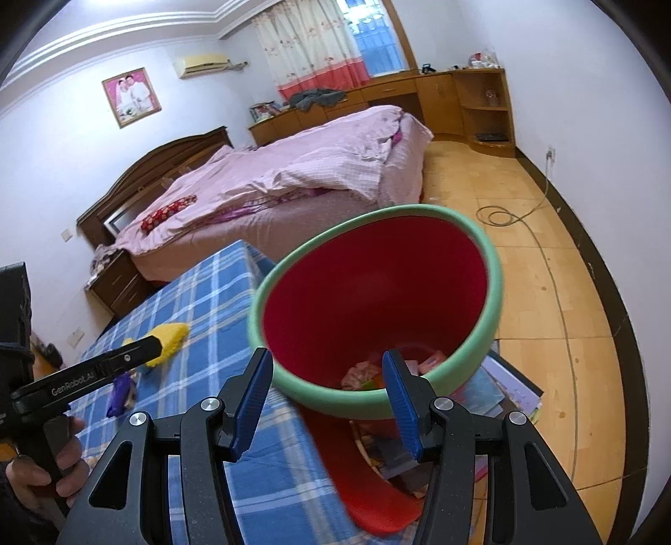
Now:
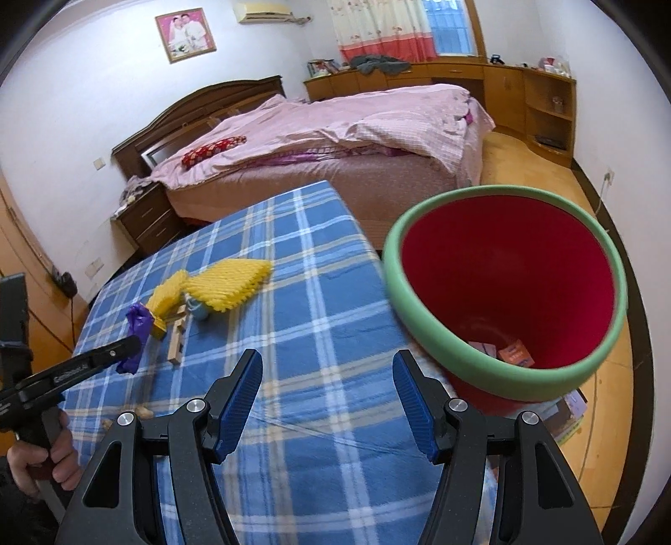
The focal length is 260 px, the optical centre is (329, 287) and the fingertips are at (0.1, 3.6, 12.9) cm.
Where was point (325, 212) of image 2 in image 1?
[232, 272]
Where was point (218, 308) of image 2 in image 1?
[154, 365]
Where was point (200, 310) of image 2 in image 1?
[143, 368]
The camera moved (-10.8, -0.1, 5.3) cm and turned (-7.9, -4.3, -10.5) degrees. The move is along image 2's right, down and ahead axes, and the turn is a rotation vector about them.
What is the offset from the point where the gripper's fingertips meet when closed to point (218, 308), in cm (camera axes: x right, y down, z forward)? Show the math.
Same point in image 1: (154, 365)
Lens distortion: too large to triangulate
Depth ≈ 21.9 cm
Right of the camera ≈ -10.0 cm
Down from the camera ≈ 1.9 cm
From the fingertips = (right, down, depth) - fingertips = (-10.0, 1.9, 21.9) - (0.1, 3.6, 12.9) = (-10.1, -1.7, 9.0) cm
Between the fingers? no
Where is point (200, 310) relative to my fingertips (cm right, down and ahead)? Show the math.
Same point in image 1: (143, 368)
Lens distortion: too large to triangulate
Depth ≈ 23.5 cm
Right of the camera ≈ -12.8 cm
Down from the camera ≈ 2.3 cm
From the fingertips = (right, down, depth) - fingertips = (-12.8, 2.3, 23.5) - (0.1, 3.6, 12.9) = (-12.9, -1.3, 10.6) cm
Between the fingers? no
